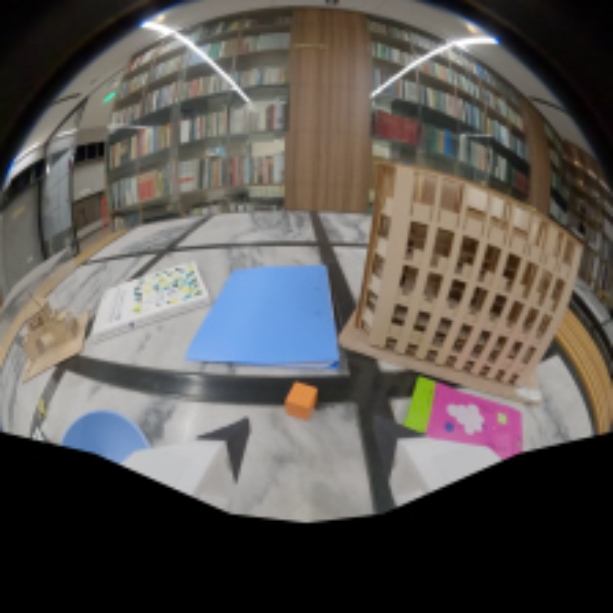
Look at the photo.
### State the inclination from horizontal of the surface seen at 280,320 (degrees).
About 3 degrees.

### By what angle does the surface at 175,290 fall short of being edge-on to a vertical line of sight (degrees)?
About 89 degrees.

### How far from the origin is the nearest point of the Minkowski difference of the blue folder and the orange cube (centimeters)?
About 5.4 cm.

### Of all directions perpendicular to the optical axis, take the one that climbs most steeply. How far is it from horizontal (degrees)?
About 57 degrees.

